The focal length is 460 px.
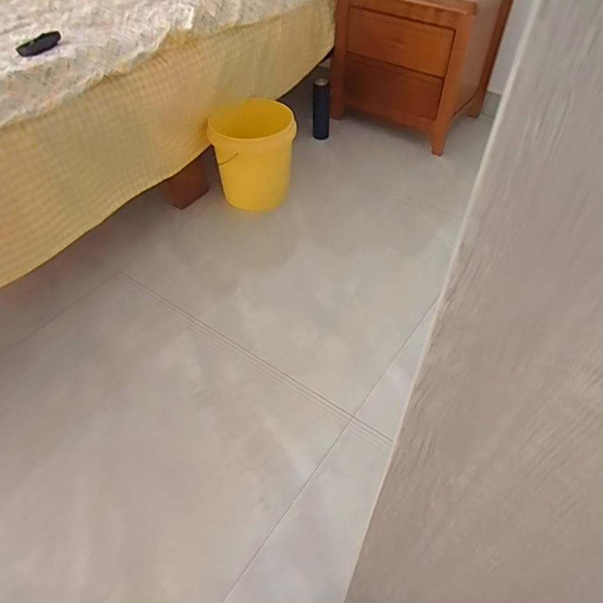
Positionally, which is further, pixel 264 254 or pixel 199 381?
pixel 264 254

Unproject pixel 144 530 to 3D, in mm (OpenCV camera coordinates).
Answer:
(-286, 416, 844)

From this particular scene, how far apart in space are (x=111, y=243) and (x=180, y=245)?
0.622ft

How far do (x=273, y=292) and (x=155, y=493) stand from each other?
54.8cm

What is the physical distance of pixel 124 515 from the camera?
857 millimetres

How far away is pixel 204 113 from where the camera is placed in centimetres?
125.7

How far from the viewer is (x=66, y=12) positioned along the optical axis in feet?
3.930

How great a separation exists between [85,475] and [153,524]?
0.176 meters

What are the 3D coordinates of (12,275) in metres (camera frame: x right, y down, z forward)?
(-0.618, -0.055, 0.993)

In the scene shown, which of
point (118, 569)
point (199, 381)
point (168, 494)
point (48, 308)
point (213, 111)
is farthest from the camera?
point (213, 111)

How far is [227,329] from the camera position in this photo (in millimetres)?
1156

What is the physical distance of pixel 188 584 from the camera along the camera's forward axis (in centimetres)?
79.9

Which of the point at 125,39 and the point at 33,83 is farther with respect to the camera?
the point at 125,39

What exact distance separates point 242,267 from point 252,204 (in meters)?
0.221

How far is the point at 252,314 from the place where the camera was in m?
1.178

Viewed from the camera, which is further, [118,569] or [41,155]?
[41,155]

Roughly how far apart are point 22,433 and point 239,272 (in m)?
0.625

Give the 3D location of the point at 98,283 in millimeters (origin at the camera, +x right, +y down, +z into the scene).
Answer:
(-534, -48, 1222)

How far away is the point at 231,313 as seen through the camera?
3.896 ft

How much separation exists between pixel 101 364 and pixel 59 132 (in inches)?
19.92

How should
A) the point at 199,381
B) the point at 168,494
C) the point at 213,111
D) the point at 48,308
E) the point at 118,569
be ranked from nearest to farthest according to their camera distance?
the point at 118,569 < the point at 168,494 < the point at 199,381 < the point at 48,308 < the point at 213,111

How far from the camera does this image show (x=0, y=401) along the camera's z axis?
1.000m

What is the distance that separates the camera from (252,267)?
1.272 meters
